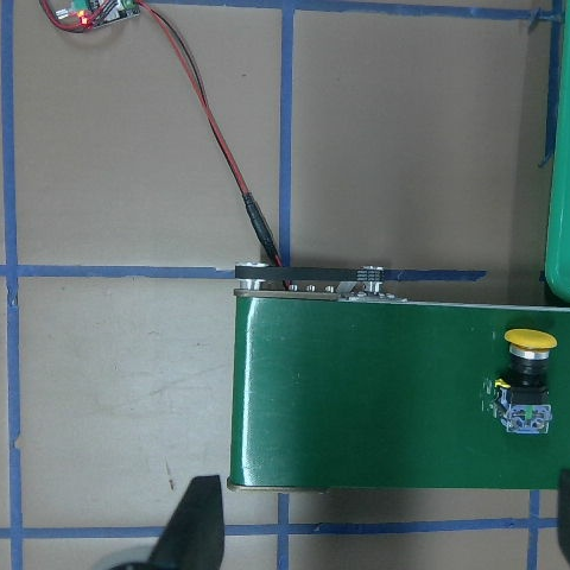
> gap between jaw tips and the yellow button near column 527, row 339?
11.8 in
